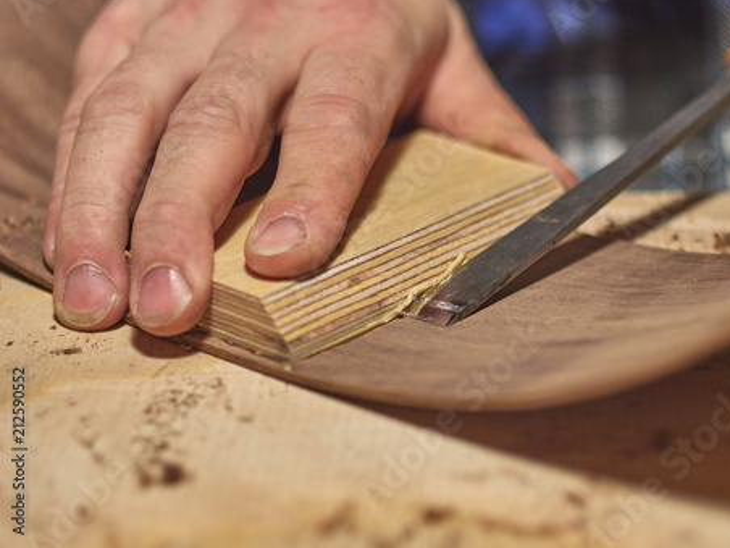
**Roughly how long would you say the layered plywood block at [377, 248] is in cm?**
7.8

